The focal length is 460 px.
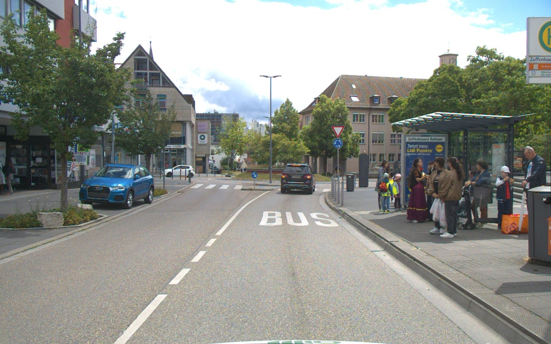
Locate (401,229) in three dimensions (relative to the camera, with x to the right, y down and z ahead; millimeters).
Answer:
(2738, 1308, 10484)

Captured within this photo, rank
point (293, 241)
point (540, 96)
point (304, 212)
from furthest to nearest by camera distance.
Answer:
point (540, 96), point (304, 212), point (293, 241)

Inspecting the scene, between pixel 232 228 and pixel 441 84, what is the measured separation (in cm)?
6123

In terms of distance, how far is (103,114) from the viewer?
1367 centimetres

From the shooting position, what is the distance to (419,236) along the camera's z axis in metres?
9.44

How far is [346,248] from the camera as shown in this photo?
9116 millimetres

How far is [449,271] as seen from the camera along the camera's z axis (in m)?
6.30

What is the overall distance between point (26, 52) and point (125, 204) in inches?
243

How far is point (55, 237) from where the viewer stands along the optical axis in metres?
10.7

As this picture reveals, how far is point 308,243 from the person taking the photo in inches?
381

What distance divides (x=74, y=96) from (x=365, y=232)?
8.61 meters

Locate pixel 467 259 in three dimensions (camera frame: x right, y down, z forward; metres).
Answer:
(2.83, 1.31, 7.02)

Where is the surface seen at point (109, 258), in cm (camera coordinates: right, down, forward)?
(-297, 148, 804)

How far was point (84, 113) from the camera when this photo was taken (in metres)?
12.9

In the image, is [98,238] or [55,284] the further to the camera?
[98,238]

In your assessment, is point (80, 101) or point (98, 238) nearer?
point (98, 238)

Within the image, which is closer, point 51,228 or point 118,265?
point 118,265

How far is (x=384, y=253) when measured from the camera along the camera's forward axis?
8872 millimetres

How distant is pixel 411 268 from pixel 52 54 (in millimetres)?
11061

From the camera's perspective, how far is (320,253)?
8.48m

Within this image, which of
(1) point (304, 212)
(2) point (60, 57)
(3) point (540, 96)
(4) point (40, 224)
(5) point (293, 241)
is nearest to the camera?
(5) point (293, 241)

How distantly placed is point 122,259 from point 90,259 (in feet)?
1.85

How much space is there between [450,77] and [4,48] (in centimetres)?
6339
